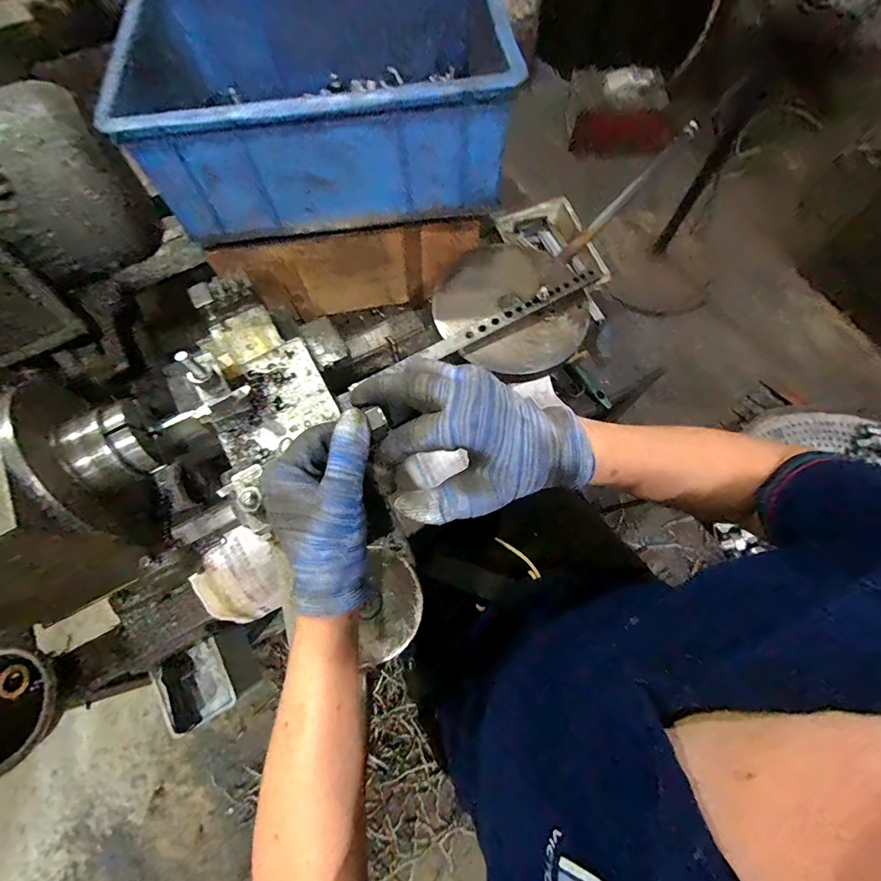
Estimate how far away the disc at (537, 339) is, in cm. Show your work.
Endpoints: (464, 255), (552, 369)
Real size ≈ 17.5 cm
Size in pixels = sqrt((552 - 464)^2 + (369 - 255)^2) = 144 px
Focal length ≈ 430 px
Depth = focal length * real size / size in pixels = 430 * 17.5 / 144 = 52.3 cm
